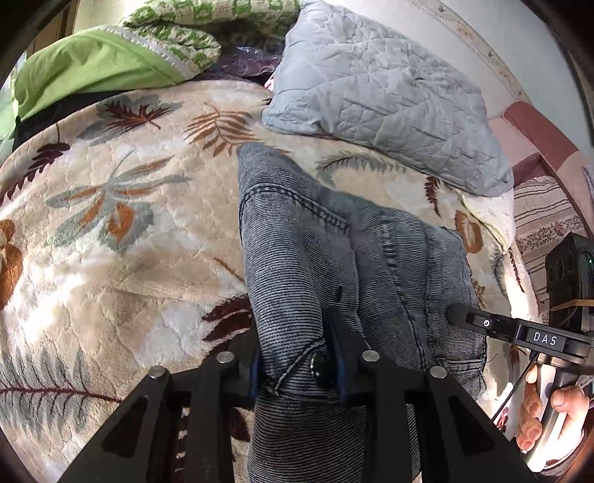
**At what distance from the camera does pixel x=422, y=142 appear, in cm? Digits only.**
34.6

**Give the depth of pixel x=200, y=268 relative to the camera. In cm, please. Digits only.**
15.9

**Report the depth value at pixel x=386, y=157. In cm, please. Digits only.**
38.6

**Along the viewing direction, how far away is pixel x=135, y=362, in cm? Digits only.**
10.4

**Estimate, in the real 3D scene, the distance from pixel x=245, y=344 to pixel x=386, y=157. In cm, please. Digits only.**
42.4

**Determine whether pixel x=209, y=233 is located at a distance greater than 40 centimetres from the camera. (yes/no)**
no

